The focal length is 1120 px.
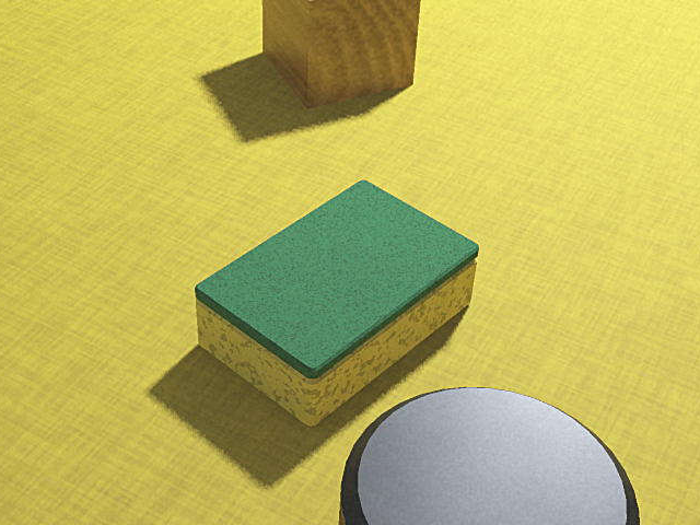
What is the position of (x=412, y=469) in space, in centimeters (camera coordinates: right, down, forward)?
(1.6, 5.2, 28.2)

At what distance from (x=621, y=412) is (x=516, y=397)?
0.16 m

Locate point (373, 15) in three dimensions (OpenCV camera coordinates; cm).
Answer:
(1.2, -12.8, 58.2)

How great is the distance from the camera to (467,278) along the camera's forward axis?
1.556 feet

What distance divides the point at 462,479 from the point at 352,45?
351 mm

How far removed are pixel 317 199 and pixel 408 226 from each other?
7.9 centimetres

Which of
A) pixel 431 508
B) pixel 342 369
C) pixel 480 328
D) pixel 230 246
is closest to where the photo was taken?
pixel 431 508

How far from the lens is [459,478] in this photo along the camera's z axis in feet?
0.92

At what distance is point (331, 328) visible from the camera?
1.406ft

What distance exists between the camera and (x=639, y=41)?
0.67 m

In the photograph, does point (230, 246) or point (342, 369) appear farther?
point (230, 246)

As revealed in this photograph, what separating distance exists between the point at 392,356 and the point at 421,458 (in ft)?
0.56

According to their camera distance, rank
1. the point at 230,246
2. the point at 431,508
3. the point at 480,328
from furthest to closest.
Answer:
the point at 230,246 → the point at 480,328 → the point at 431,508

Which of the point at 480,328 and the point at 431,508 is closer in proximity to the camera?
the point at 431,508

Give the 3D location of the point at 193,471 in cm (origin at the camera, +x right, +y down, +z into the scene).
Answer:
(-5.8, 7.8, 41.6)

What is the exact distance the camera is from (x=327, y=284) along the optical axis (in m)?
0.45

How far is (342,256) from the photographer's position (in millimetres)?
461

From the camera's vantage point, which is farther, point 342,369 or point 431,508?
point 342,369

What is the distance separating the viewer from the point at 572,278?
0.51 meters

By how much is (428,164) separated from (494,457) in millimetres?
298

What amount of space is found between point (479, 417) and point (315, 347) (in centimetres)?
13.3

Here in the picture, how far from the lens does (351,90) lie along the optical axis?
23.89 inches

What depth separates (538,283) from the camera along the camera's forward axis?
50.3 centimetres
